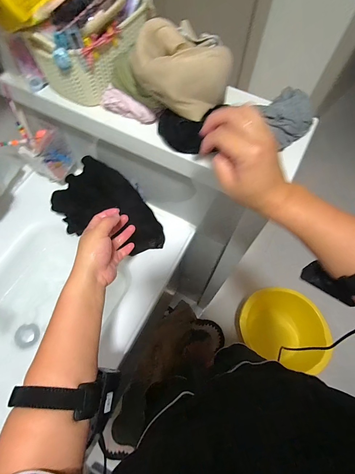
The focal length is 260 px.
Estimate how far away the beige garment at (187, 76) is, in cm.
33.7
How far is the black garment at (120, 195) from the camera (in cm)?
59.2
